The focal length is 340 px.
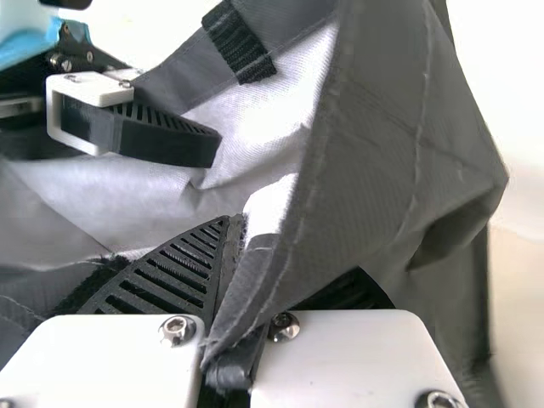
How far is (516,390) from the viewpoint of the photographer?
0.305 metres

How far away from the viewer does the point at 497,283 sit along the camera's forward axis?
14.39 inches

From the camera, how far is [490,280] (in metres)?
0.367

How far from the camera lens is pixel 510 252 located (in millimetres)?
387

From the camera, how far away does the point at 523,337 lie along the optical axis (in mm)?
328

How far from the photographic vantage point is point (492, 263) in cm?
38.7

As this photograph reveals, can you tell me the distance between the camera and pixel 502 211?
1.272 feet

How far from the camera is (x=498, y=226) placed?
410 mm
